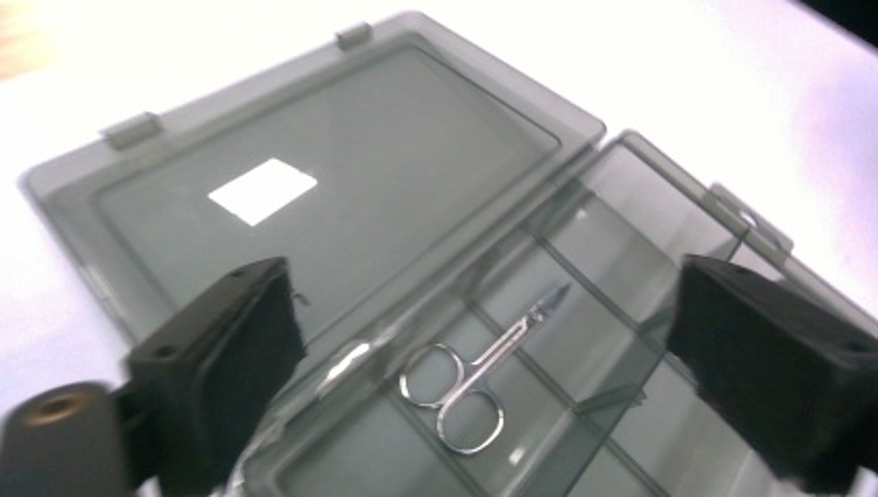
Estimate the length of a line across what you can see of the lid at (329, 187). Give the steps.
Real size: about 23.8 cm
Opposite edges: (90, 286), (554, 96)
Size in the image = sqrt((554 - 90)^2 + (286 - 96)^2) = 501 px
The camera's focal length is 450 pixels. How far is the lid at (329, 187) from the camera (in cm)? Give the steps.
Distance = focal length * real size / size in the image = 450 * 23.8 / 501 = 21.4 cm
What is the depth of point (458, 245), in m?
0.20
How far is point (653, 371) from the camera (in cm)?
18.8
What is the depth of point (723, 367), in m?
0.08
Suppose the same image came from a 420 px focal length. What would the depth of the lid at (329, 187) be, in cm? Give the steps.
Distance = focal length * real size / size in the image = 420 * 23.8 / 501 = 20.0 cm
